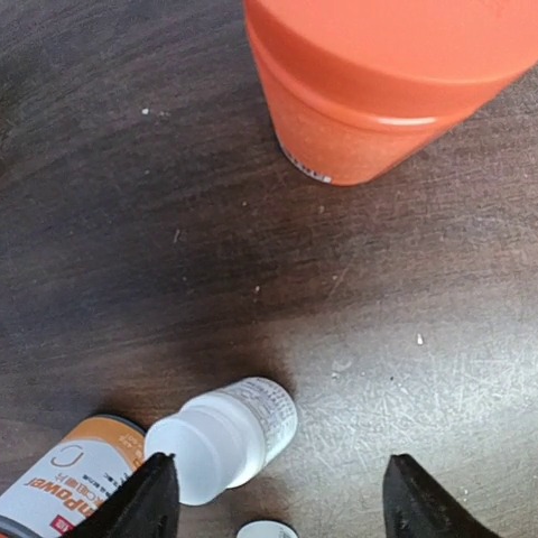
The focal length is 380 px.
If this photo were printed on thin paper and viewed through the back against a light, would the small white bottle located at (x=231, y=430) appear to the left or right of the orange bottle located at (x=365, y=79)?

right

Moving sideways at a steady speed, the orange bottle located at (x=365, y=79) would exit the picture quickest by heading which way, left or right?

right

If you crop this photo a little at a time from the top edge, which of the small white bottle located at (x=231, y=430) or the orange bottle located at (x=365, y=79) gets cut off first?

the orange bottle

